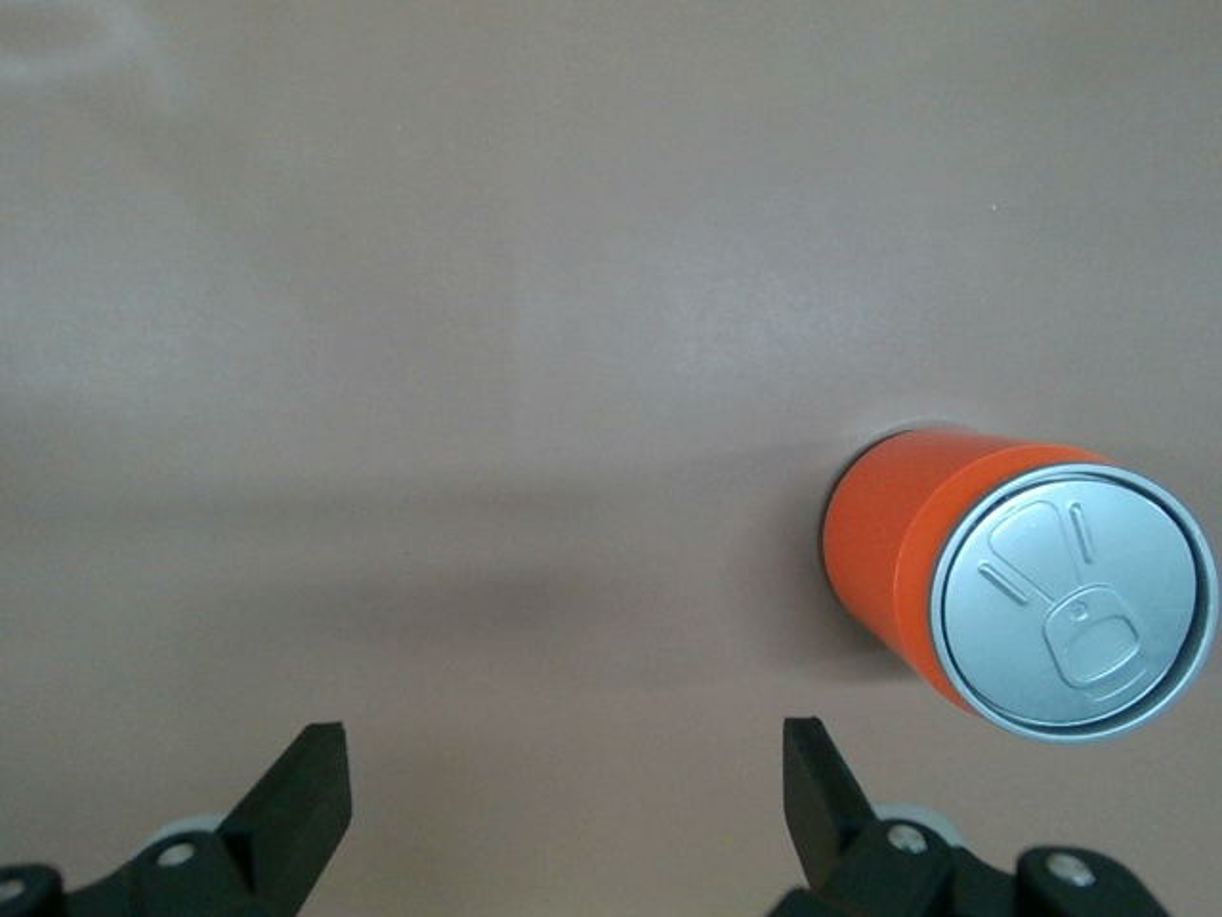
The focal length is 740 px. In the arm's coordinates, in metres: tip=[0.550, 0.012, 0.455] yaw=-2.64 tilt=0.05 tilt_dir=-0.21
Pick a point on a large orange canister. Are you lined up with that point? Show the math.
Large orange canister: at (1033, 574)
Where the gripper would land: (616, 485)
Error right in the picture: about 0.248 m
Error up in the picture: about -0.034 m
Picture right, in the arm's axes = (cos(yaw), sin(yaw)) = (cos(-2.64), sin(-2.64)) = (-0.877, -0.481)
Picture up, in the arm's axes = (-sin(yaw), cos(yaw)) = (0.481, -0.877)
Move = error right * picture right + error up * picture up = 0.248 * (-0.877, -0.481) + (-0.034) * (0.481, -0.877) = (-0.234, -0.089) m
Goal = tip + move = (0.550, 0.012) + (-0.234, -0.089) = (0.316, -0.077) m
Distance to move = sqrt((-0.234)^2 + (-0.089)^2) = 0.250 m
Lined up (within 0.02 m)? 0.250 >= 0.02, so no
